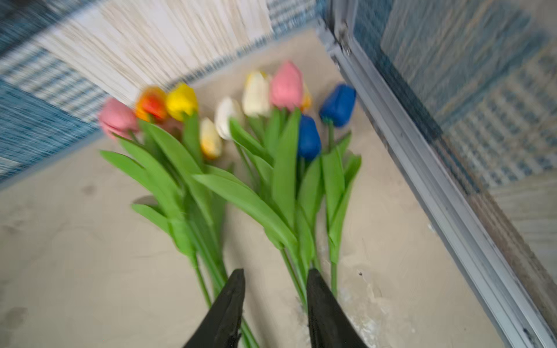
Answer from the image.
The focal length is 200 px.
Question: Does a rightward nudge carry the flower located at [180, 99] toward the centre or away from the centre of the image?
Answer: Toward the centre.

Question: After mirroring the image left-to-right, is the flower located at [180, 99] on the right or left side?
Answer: Right.

